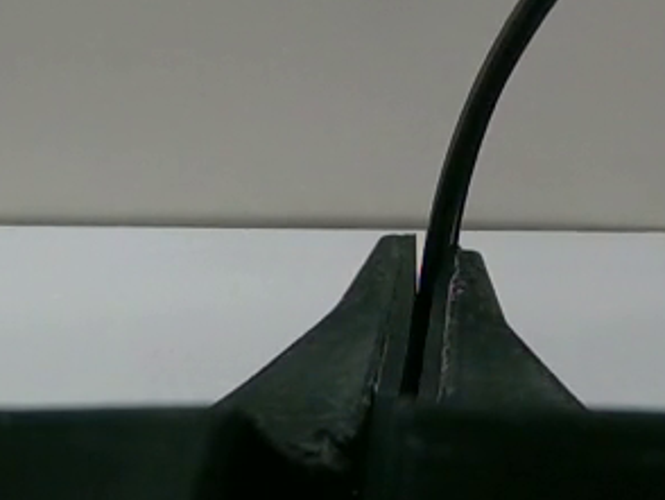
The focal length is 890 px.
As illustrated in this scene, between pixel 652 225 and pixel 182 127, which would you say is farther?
pixel 652 225

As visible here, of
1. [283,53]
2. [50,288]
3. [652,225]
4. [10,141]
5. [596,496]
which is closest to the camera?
[596,496]

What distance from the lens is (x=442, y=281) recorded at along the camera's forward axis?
12.1 cm

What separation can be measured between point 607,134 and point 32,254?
1.630 ft

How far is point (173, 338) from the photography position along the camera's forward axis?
742 millimetres

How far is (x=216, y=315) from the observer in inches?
29.93

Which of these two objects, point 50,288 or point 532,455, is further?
point 50,288

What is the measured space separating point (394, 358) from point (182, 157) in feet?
2.161

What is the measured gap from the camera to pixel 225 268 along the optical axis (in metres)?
0.790

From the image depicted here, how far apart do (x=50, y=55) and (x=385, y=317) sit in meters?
0.577

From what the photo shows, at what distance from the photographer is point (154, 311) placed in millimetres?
753

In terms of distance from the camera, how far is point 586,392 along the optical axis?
0.782 meters

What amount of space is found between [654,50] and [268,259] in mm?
377

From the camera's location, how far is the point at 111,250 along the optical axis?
0.781 meters

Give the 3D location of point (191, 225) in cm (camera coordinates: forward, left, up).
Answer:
(81.0, 12.1, 2.3)

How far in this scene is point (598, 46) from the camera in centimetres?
67.3

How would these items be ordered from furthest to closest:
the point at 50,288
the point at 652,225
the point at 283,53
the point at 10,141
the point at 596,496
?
the point at 652,225 → the point at 50,288 → the point at 10,141 → the point at 283,53 → the point at 596,496

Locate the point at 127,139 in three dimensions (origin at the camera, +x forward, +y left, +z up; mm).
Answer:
(711, 155, 87)

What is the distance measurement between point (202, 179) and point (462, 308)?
66.7 centimetres

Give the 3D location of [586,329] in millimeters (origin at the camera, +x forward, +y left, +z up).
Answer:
(823, -240, -75)

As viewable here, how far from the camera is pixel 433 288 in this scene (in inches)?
4.67

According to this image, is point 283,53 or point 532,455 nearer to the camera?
point 532,455

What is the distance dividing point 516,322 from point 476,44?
0.911 ft
